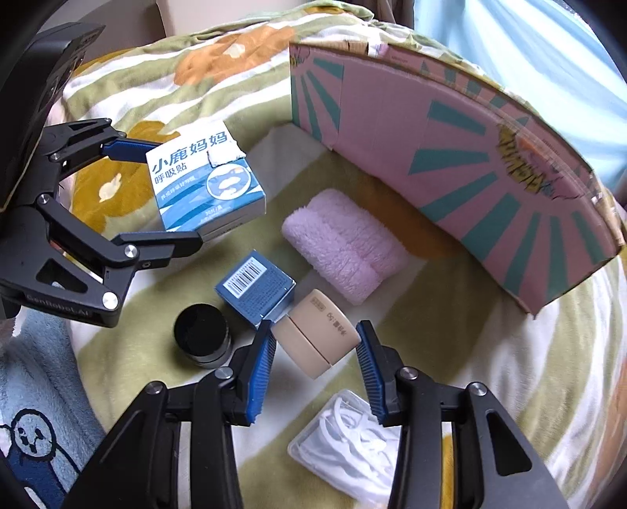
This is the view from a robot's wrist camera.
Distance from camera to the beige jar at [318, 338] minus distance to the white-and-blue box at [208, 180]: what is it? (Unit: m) -0.040
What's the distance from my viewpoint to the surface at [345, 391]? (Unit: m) 0.126
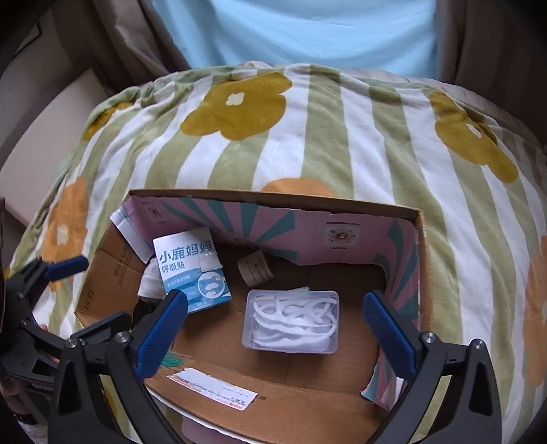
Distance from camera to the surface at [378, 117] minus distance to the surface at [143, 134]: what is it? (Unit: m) -0.055
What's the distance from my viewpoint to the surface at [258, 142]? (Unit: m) 0.310
